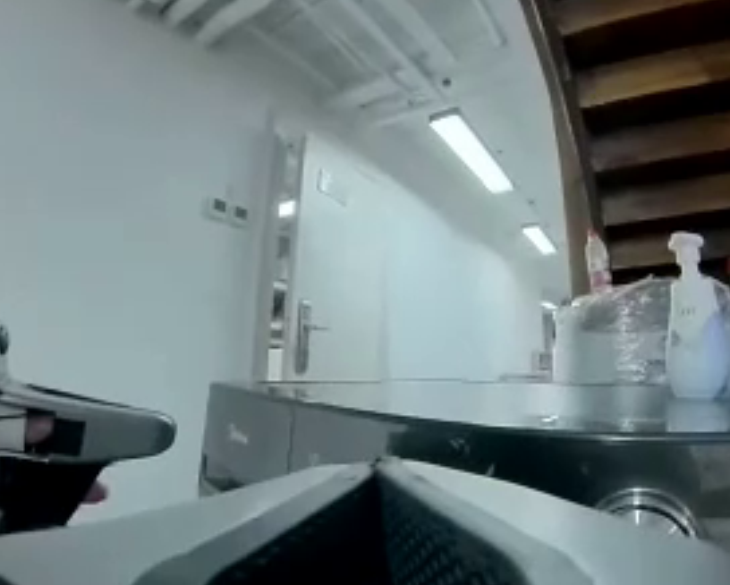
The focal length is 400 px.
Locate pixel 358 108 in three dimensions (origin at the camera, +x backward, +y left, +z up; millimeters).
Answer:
(-2387, 47, 1151)

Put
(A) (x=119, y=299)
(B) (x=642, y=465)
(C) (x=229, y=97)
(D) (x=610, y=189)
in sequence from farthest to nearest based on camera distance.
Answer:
(C) (x=229, y=97), (D) (x=610, y=189), (A) (x=119, y=299), (B) (x=642, y=465)

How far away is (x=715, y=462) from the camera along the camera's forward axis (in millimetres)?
162

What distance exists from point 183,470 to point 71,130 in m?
1.318

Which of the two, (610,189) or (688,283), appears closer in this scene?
(688,283)

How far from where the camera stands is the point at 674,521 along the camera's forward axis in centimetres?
15.8

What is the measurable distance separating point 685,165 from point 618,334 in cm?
90.6

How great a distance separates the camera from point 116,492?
124.2cm

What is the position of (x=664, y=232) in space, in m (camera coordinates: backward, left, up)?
(-1.555, -1.345, 0.255)

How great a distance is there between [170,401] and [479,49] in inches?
86.70

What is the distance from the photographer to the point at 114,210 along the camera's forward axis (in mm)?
1303

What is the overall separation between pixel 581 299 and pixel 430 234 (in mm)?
2115

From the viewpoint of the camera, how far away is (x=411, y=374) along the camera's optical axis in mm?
2765

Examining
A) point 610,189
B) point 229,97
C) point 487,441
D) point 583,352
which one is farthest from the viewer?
point 229,97

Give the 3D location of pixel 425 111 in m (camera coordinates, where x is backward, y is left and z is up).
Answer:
(-2.191, -0.347, 1.047)

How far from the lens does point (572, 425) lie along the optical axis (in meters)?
0.231

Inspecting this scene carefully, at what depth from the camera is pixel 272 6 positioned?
64.75 inches

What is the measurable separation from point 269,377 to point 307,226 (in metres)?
0.724

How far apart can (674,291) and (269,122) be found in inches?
75.65

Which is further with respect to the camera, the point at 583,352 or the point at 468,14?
the point at 468,14

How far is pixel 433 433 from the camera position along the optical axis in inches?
10.51

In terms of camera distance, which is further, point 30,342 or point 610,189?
point 610,189

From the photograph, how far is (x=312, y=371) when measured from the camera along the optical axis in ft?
6.287
